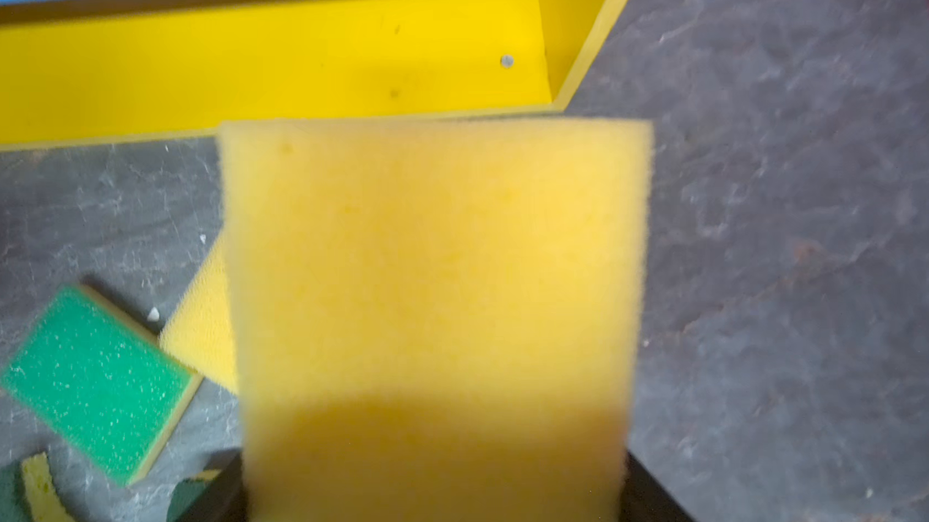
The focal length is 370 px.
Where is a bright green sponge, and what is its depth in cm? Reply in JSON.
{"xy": [89, 372], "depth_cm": 23.7}
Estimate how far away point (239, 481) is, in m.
0.07
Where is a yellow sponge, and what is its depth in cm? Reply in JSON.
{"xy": [196, 338], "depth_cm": 23.4}
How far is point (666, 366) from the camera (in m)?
0.24
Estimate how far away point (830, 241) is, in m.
0.25
